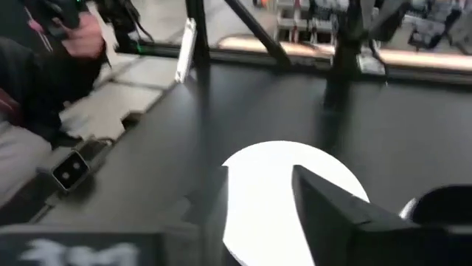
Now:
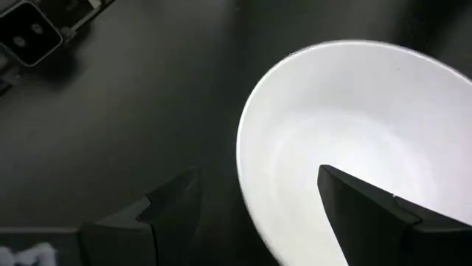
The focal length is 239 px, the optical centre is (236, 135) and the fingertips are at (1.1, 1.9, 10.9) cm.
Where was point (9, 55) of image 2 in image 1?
[57, 184]
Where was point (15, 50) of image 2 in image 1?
[61, 181]
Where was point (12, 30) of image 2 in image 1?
[63, 169]
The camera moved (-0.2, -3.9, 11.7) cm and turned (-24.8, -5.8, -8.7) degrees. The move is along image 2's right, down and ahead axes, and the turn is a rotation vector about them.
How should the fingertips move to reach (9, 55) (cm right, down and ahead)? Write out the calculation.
Match in image 1: (57, 184)
Lens distortion: small
Corrected for the turn = (57, 184) rotated by (24.8, 5.8, 8.7) degrees = (91, 54)
Parallax in x = 91 - 9 = 82 px
Pixels from centre = 91 - 236 = -145 px
Depth = (focal length × move right - pixels from centre × move ahead) / parallax = (239 × (-0.2) - (-145) × 11.7) / 82 = (-47.8 - (-1696.5)) / 82 = 1648.7 / 82 = 20.1 cm
Right of the camera ≈ -19.3 cm
Down from the camera ≈ -6.8 cm
Offset = (right, down, depth) - fingertips = (-19.3, -6.8, 20.1) - (1.1, 1.9, 10.9) = (-20.4, -8.7, 9.2) cm
Between the fingers? no
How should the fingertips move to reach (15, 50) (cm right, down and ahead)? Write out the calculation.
Match in image 1: (61, 181)
Lens distortion: small
Corrected for the turn = (61, 181) rotated by (24.8, 5.8, 8.7) degrees = (94, 52)
Parallax in x = 94 - 15 = 79 px
Pixels from centre = 94 - 236 = -142 px
Depth = (focal length × move right - pixels from centre × move ahead) / parallax = (239 × (-0.2) - (-142) × 11.7) / 79 = (-47.8 - (-1661.4)) / 79 = 1613.6 / 79 = 20.4 cm
Right of the camera = (x - centre x) × depth / focal length = (15 - 236) × 20.4 / 239 = -18.9 cm
Down from the camera = (y - centre y) × depth / focal length = (50 - 135) × 20.4 / 239 = -7.3 cm
Offset = (right, down, depth) - fingertips = (-18.9, -7.3, 20.4) - (1.1, 1.9, 10.9) = (-20.0, -9.2, 9.5) cm
Between the fingers? no
